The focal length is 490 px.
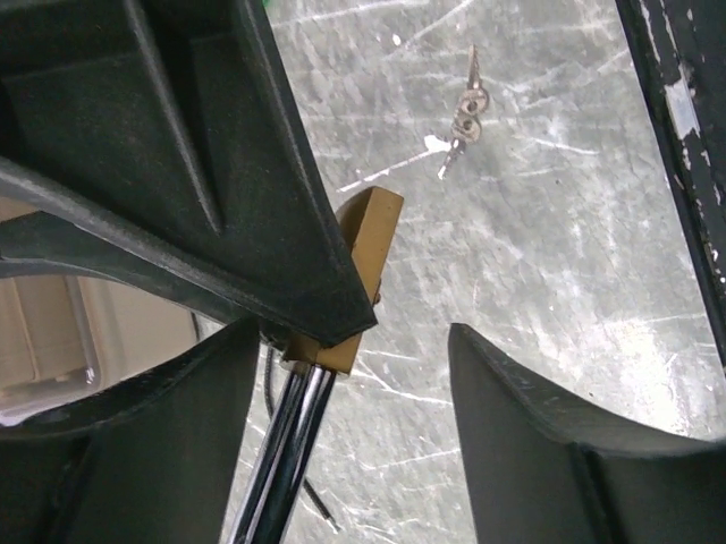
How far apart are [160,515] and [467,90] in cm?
30.8

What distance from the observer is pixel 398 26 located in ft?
1.136

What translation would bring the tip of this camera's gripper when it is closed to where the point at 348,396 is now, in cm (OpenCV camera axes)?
(-0.9, 8.5, 25.9)

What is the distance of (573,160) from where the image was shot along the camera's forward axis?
0.963 ft

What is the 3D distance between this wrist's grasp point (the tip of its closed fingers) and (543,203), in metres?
0.205

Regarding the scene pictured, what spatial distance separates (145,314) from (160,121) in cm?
39.4

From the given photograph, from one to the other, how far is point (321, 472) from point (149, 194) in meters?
0.386

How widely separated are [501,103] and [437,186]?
68mm

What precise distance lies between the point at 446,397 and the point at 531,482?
294 millimetres

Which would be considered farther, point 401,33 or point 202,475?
point 401,33

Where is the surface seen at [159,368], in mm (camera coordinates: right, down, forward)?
(-42, 20, 102)

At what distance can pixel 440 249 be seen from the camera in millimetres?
348

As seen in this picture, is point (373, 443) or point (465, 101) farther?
point (373, 443)

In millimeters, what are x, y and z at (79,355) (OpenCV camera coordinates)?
(-235, 69, 409)

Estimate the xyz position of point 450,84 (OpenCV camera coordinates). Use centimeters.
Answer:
(6.0, -12.7, 33.0)

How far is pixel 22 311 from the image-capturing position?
0.385m

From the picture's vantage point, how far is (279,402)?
11.0cm

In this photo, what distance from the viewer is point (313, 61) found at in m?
0.390

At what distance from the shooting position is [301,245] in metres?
0.104

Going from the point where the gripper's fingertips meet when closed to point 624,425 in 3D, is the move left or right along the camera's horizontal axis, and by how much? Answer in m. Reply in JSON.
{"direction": "right", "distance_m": 0.043}

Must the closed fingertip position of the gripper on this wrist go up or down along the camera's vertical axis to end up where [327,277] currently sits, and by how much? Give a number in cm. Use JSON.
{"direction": "up", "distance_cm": 1.7}

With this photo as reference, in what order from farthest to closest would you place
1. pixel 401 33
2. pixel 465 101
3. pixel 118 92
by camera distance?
pixel 401 33
pixel 465 101
pixel 118 92

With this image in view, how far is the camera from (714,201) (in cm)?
25.6

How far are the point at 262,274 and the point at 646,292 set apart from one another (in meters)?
0.257

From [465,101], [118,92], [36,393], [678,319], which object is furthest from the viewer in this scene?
[36,393]

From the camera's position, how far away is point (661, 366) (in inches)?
11.00

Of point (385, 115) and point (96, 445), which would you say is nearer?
point (96, 445)
